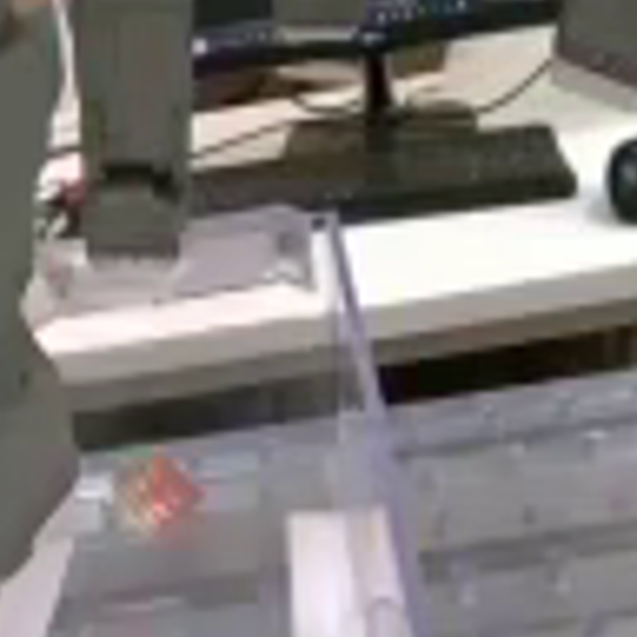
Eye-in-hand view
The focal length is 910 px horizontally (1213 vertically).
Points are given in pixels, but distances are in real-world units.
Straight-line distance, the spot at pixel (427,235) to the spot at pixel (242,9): 34.4 cm.
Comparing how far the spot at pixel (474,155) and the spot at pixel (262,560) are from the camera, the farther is the spot at pixel (474,155).
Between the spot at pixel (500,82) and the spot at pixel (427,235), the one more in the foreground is the spot at pixel (427,235).
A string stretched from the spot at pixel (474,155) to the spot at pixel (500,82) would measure 33.4 cm.
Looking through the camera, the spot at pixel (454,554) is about 24.1 cm away.
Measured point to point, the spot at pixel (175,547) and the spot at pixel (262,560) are 2.6 cm apart.
